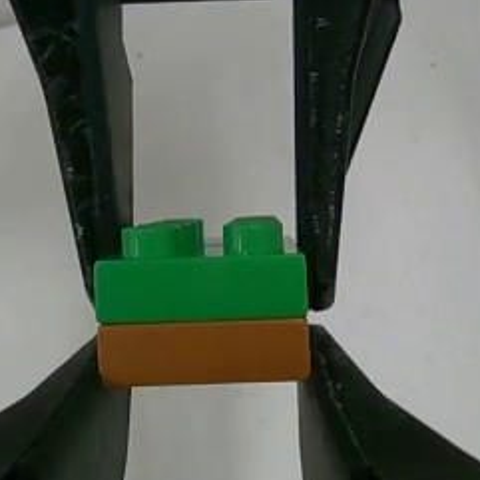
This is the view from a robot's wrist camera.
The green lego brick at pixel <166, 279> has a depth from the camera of 12.1cm.
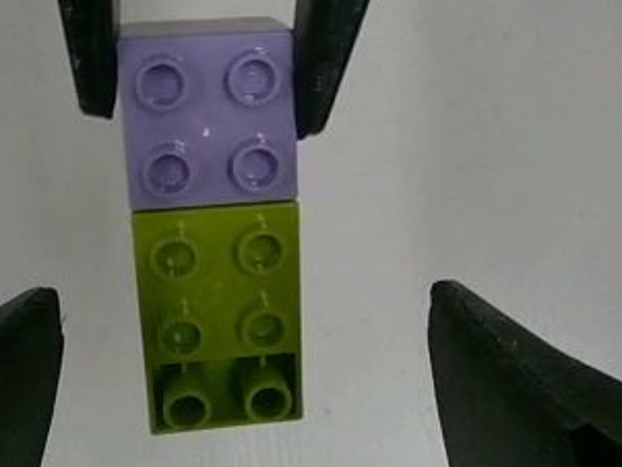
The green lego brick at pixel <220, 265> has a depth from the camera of 15.4cm.
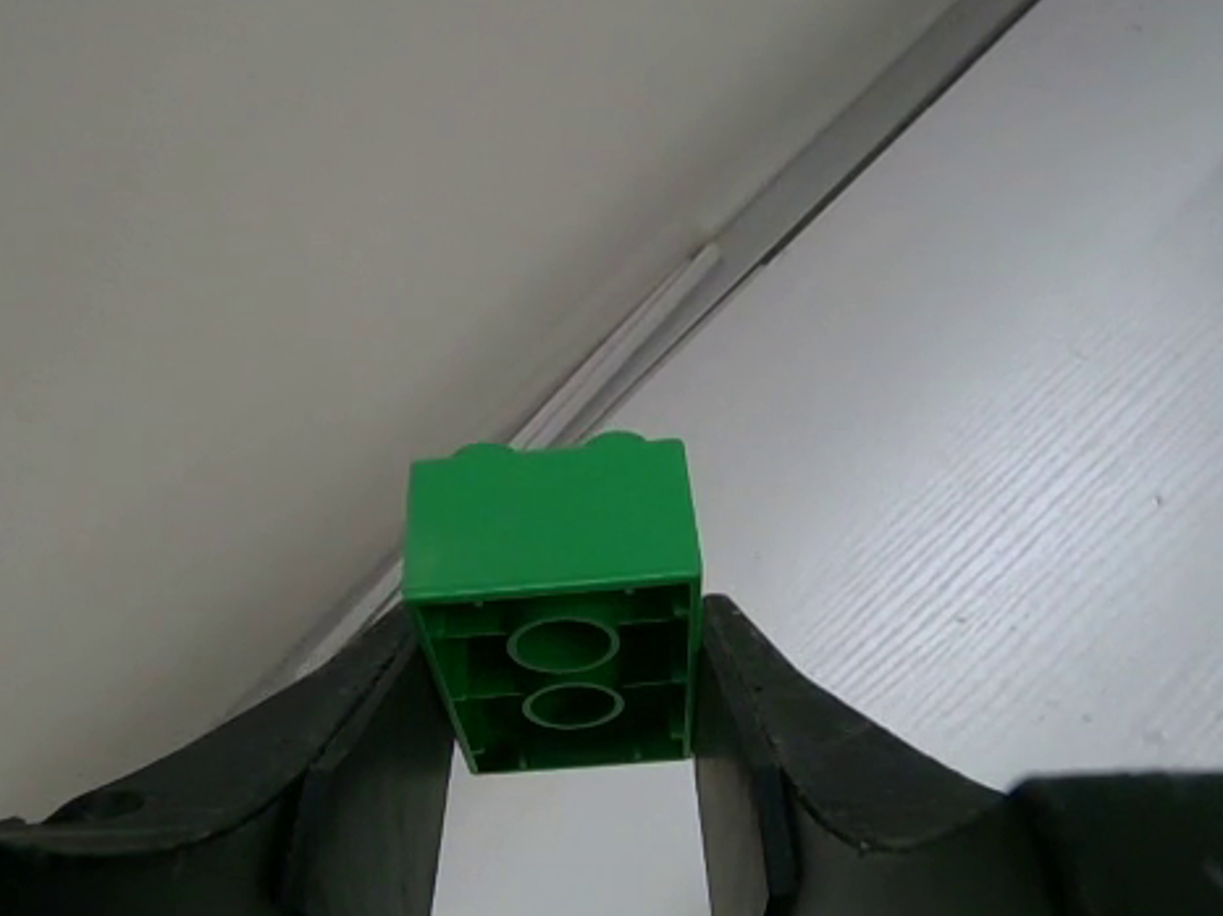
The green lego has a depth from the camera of 10.8cm.
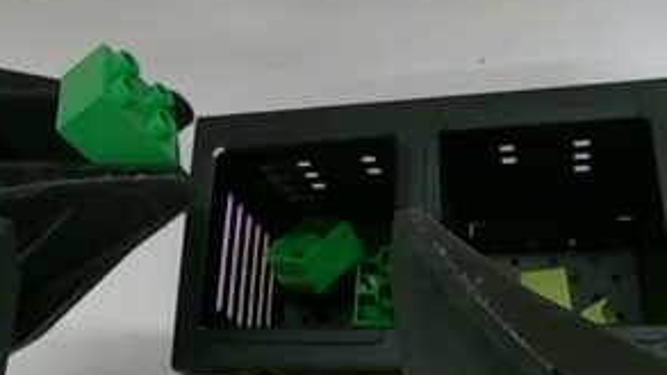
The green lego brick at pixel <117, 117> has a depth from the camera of 26.7cm.
